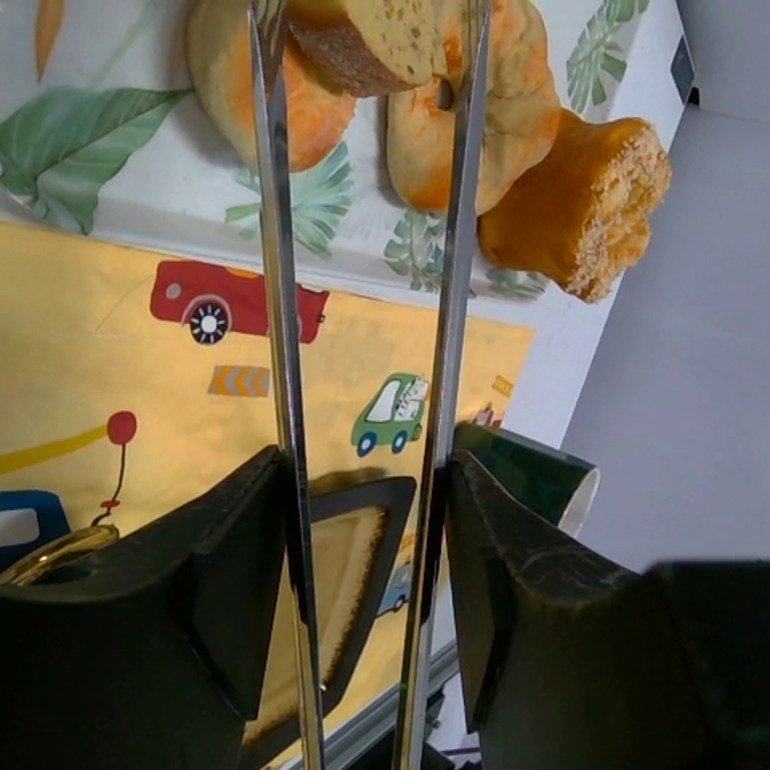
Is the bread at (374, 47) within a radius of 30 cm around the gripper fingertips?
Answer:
Yes.
